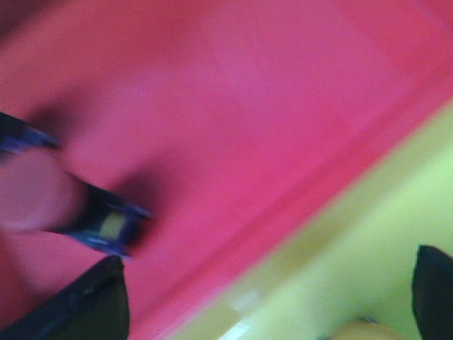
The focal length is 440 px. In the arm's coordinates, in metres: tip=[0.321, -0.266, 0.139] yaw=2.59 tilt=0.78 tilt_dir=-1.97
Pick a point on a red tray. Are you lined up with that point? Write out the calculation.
Red tray: at (252, 93)
Spot straight below the gripper: (313, 320)
Offset right in the image ≈ -0.029 m
Offset up in the image ≈ 0.133 m
Image right, in the arm's axes = (cos(yaw), sin(yaw)) = (cos(2.59), sin(2.59)) = (-0.852, 0.524)
Image up, in the arm's axes = (-sin(yaw), cos(yaw)) = (-0.524, -0.852)
Move = offset right * image right + offset up * image up = -0.029 * (-0.852, 0.524) + 0.133 * (-0.524, -0.852) = (-0.045, -0.129) m
Target = tip + move = (0.321, -0.266) + (-0.045, -0.129) = (0.276, -0.395) m
Distance to move = sqrt((-0.045)^2 + (-0.129)^2) = 0.137 m
Lined up (within 0.02 m)? 0.137 >= 0.02, so no
